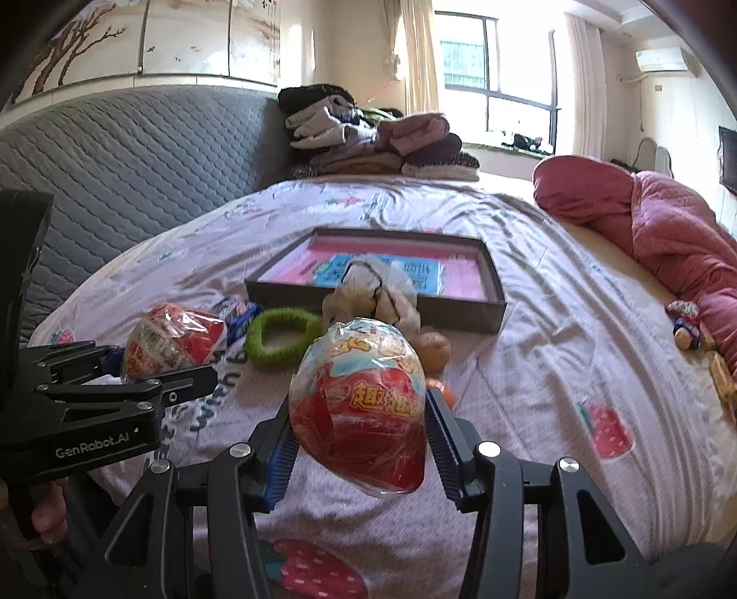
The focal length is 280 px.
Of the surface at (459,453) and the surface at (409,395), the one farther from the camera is the surface at (409,395).
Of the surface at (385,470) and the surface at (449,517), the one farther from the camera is the surface at (449,517).
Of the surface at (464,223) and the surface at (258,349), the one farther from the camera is the surface at (464,223).
